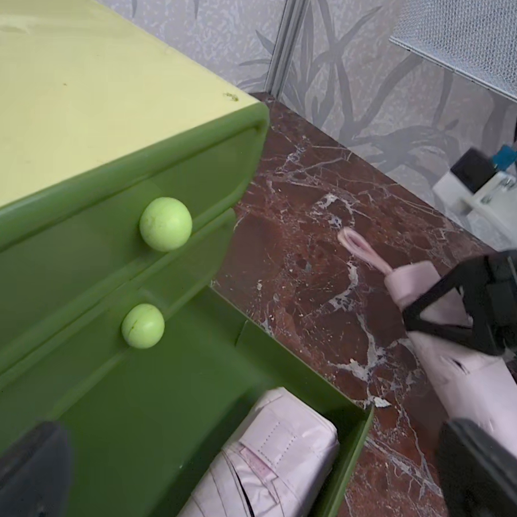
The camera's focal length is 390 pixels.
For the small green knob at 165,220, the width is 0.023 m.
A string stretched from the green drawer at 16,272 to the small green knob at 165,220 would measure 0.062 m.
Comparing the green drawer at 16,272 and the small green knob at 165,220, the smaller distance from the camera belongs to the green drawer.
